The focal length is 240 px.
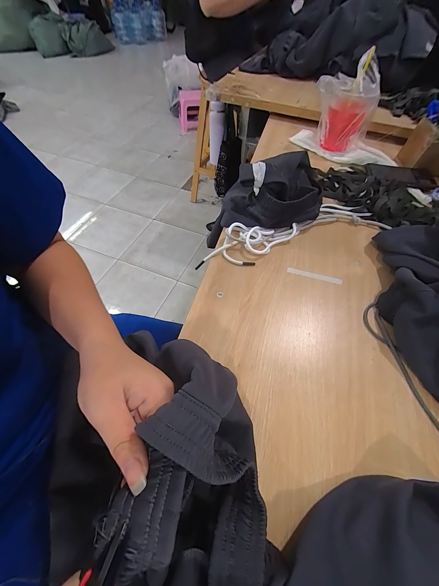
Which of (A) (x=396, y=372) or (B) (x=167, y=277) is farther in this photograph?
(B) (x=167, y=277)

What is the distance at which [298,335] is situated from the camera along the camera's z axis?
0.369 meters

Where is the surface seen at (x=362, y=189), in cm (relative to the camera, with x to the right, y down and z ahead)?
(31.5, -22.8, 52.6)

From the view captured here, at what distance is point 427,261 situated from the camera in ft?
1.278

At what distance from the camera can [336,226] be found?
0.516 m

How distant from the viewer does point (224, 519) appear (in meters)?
0.205

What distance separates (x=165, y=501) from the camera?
0.450ft

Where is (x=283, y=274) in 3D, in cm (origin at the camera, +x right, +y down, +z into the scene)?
(11.6, -3.3, 43.7)

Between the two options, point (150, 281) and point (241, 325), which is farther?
point (150, 281)

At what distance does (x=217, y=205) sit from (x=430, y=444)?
1.722 m

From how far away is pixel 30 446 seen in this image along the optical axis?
27.1 cm

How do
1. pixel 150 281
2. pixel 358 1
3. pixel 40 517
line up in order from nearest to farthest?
pixel 40 517
pixel 358 1
pixel 150 281

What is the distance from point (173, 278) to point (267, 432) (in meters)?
1.177

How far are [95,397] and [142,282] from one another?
1261 millimetres

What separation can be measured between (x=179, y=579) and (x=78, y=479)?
157mm

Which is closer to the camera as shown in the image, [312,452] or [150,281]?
[312,452]

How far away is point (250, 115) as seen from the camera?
3.256 feet

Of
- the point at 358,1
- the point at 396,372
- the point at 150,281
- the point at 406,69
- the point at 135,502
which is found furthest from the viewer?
the point at 150,281

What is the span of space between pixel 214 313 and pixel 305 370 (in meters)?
0.160

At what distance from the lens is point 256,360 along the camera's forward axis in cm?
34.6

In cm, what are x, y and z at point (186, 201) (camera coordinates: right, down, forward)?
(-24.8, -69.3, 181.3)

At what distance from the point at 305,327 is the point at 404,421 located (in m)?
0.162

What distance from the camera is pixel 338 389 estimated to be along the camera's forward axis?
0.324 metres
